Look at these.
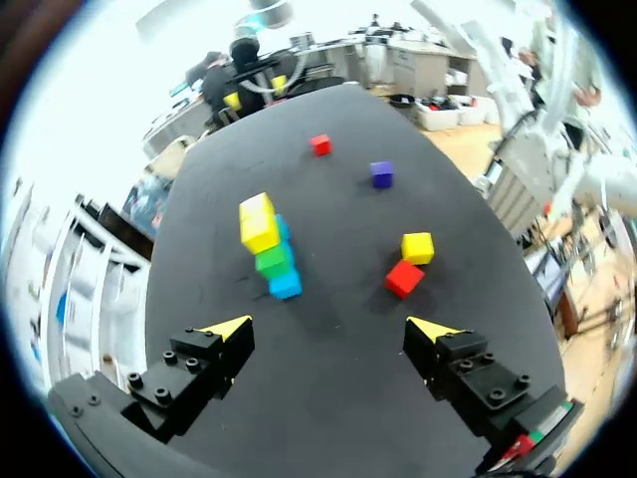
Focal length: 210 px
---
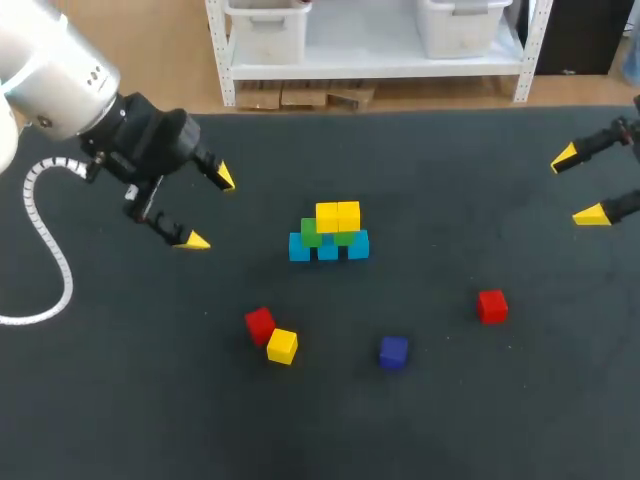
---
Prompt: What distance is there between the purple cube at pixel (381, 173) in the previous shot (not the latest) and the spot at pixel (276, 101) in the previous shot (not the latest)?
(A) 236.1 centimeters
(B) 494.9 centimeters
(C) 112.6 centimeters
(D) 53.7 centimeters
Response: A

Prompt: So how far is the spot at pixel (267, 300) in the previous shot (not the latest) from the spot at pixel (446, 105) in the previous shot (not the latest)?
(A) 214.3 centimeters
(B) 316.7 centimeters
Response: A

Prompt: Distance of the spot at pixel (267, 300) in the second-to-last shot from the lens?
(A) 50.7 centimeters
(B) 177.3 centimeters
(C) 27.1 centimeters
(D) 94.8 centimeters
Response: C

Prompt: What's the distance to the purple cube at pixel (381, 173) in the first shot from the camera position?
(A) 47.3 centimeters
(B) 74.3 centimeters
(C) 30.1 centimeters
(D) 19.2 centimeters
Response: C

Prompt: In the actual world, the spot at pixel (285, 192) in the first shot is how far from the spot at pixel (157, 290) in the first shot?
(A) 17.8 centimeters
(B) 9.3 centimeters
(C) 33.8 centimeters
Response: C

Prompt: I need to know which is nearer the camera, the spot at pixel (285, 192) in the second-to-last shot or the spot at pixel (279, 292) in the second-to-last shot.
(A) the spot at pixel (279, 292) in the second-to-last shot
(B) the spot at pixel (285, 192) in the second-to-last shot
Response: A

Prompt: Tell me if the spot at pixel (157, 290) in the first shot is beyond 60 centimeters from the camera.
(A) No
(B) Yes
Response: A

